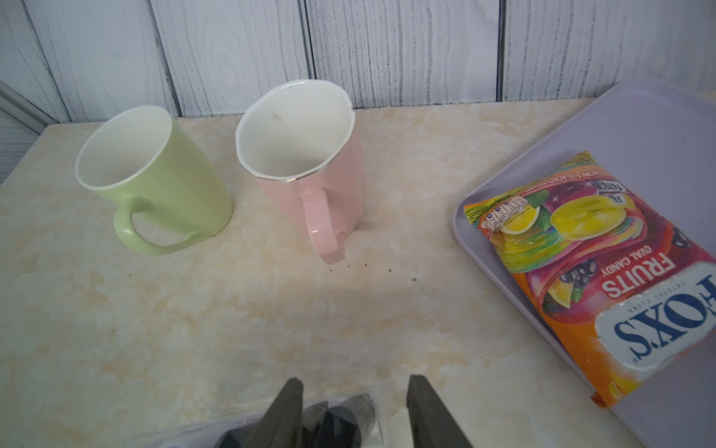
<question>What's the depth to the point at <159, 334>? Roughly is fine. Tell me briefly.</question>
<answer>Depth: 238 millimetres.</answer>
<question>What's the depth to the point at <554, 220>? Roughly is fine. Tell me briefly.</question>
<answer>Depth: 186 millimetres.</answer>
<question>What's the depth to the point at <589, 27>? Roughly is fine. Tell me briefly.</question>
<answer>Depth: 241 millimetres.</answer>
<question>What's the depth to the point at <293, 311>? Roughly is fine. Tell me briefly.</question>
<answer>Depth: 226 millimetres.</answer>
